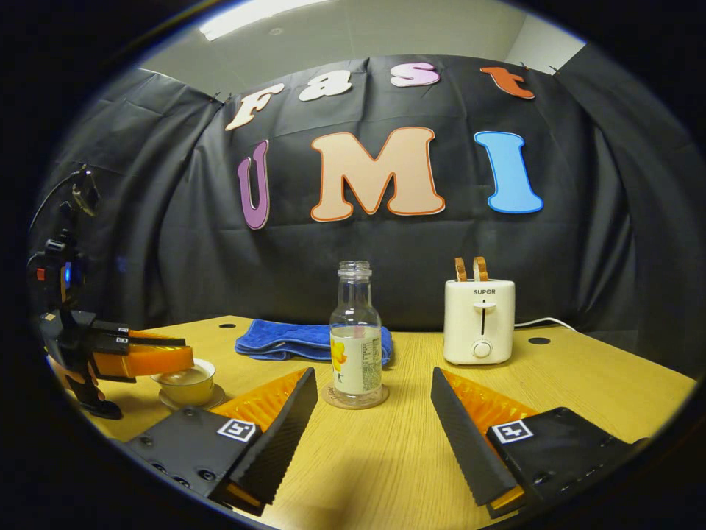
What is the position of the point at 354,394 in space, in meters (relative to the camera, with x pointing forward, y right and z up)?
(0.237, -0.002, -0.168)

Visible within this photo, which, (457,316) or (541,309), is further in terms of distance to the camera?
(541,309)

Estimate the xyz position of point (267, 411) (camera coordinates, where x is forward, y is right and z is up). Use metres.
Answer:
(0.086, -0.043, -0.077)

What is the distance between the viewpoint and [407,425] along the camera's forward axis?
19.2 cm

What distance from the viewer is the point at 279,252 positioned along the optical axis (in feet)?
2.33

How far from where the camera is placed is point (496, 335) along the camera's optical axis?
1.002ft

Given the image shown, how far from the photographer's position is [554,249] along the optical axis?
0.44 m

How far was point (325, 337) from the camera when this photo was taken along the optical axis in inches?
17.68

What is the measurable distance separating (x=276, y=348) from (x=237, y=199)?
0.64m

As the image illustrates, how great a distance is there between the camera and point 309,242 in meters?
0.68

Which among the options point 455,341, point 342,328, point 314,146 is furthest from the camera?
point 314,146

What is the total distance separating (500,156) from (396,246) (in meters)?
0.41

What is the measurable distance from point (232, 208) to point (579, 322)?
3.973ft

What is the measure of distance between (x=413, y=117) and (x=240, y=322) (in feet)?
3.06

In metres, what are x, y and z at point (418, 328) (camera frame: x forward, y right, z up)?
(0.599, 0.173, -0.195)

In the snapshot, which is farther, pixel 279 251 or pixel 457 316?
pixel 279 251

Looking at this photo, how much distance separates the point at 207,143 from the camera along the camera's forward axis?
85.8 cm

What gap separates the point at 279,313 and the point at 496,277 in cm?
65.7

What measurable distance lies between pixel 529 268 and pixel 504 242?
10.1 cm

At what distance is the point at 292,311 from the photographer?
28.58 inches

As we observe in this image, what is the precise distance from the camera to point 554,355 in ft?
0.92

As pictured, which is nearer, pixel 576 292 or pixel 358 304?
pixel 358 304

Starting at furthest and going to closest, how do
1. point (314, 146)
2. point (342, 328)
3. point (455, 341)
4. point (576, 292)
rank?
point (314, 146), point (576, 292), point (455, 341), point (342, 328)
